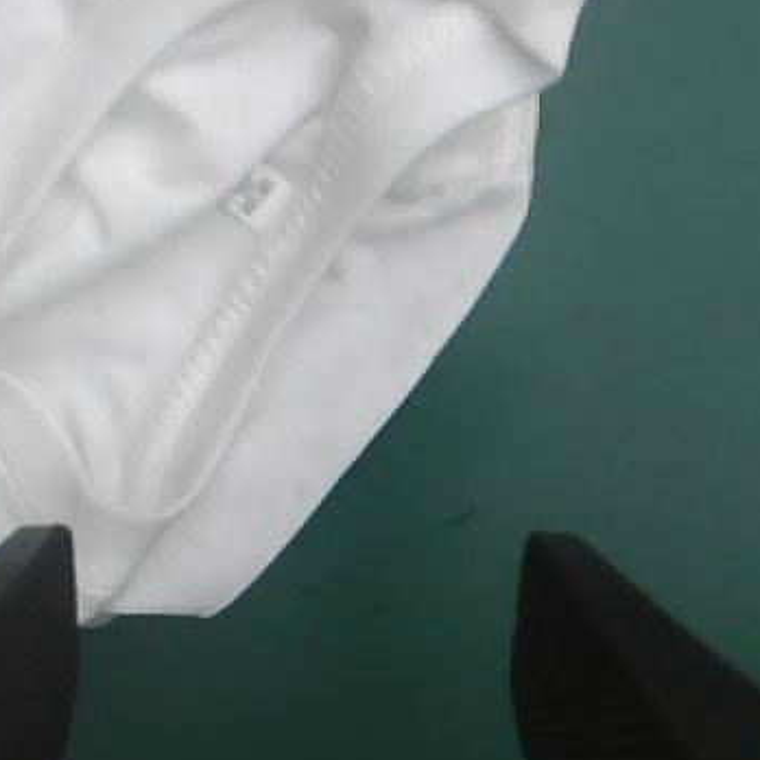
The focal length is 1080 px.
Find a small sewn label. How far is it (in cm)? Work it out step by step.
Pixel: (258, 197)
Edge pixels: (240, 219), (281, 177)
Apparent size = sqrt((281 - 240)^2 + (219 - 177)^2) = 59 px
True size: about 1.4 cm
Depth = focal length * true size / apparent size = 1080 * 1.4 / 59 = 25.6 cm
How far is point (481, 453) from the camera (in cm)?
27.2
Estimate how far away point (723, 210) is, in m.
0.27
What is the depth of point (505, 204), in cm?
26.0
